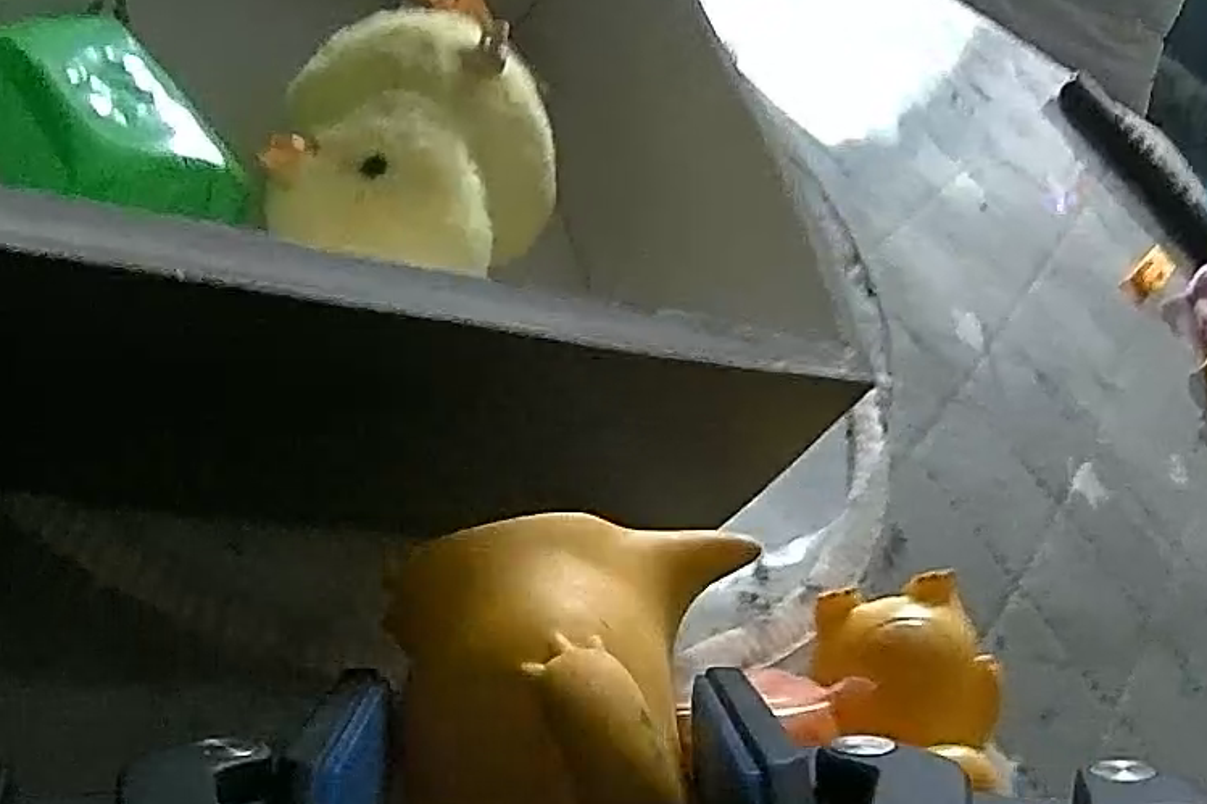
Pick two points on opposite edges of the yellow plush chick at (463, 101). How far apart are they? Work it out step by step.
Physical span ≈ 5.4 cm
Edges: (350, 26), (554, 162)
Span in pixels = √((554 - 350)² + (162 - 26)²) = 245 px
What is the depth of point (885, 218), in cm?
43.7
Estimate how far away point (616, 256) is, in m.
0.301
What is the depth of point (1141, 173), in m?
0.668
